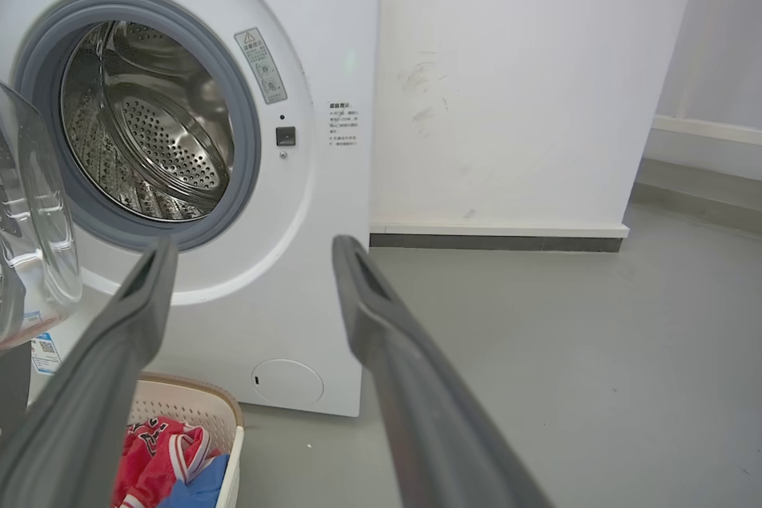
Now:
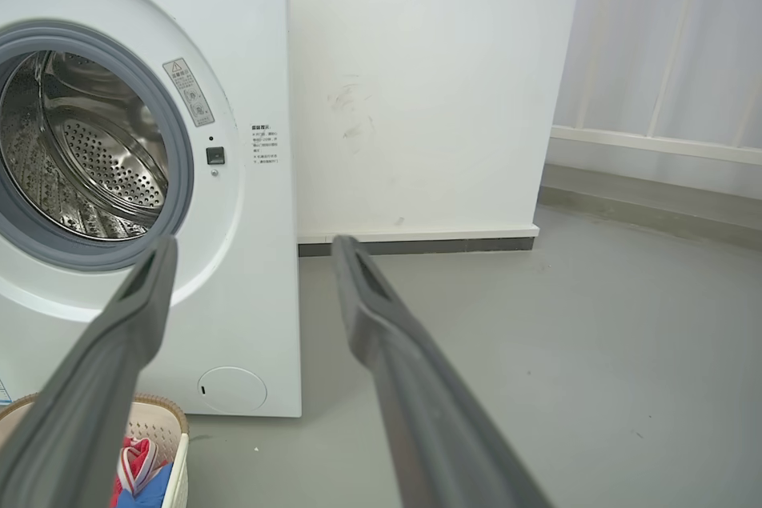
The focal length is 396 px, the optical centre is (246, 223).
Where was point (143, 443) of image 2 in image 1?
[197, 431]
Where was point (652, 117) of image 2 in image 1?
out of view
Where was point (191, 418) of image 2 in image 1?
[245, 407]
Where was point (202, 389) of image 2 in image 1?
[256, 379]
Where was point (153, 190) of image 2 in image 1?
[208, 171]
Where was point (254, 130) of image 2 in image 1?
[332, 108]
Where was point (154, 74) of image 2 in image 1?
[224, 47]
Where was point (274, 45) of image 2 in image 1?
[362, 11]
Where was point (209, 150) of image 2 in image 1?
[279, 130]
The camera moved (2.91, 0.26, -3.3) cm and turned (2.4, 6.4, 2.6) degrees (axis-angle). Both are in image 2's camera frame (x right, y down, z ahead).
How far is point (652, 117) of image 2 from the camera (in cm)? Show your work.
In image 1: out of view, so can't triangulate
Depth by eye: about 127.6 cm
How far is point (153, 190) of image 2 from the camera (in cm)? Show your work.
In image 1: (208, 171)
Lens distortion: small
Without the rotation = (208, 171) rotated by (-2.4, -6.4, -2.6) degrees = (161, 190)
Disparity in x = 161 - 153 = 8 px, too small to triangulate
Depth by eye: about 94.9 cm
